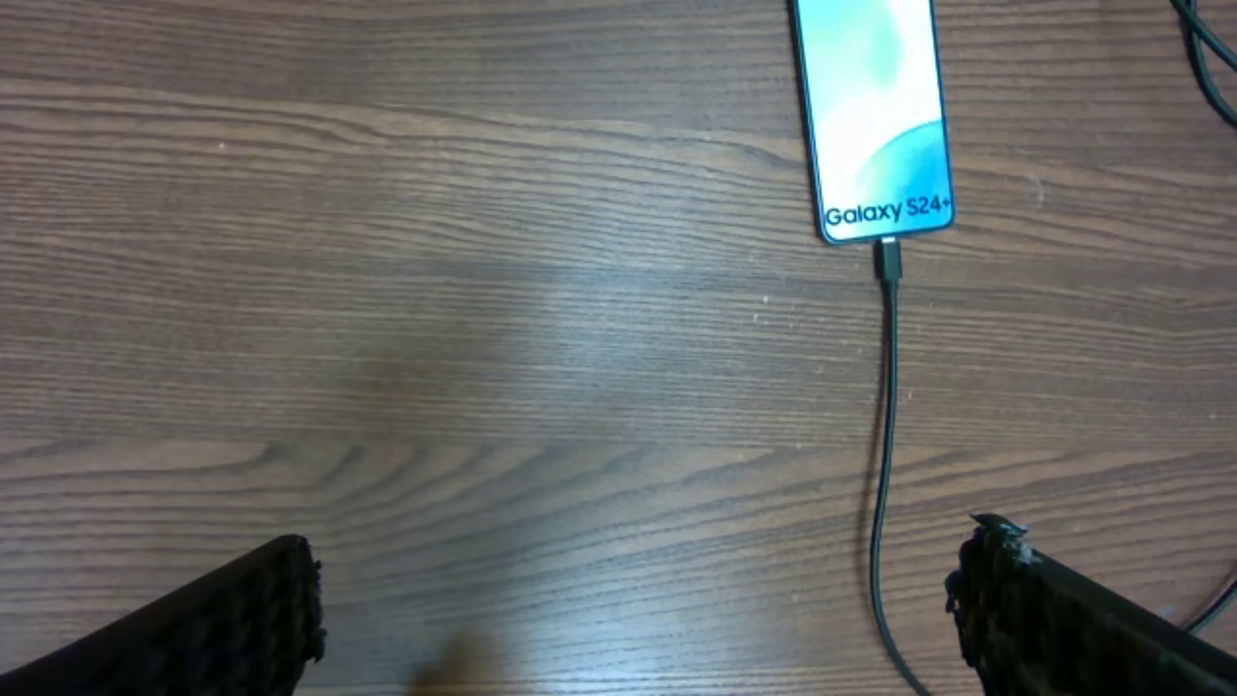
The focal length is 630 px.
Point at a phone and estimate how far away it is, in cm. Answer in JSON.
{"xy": [870, 64], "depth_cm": 32.4}
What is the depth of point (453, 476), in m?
0.32
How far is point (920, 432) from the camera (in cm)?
34.6
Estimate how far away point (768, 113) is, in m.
0.33
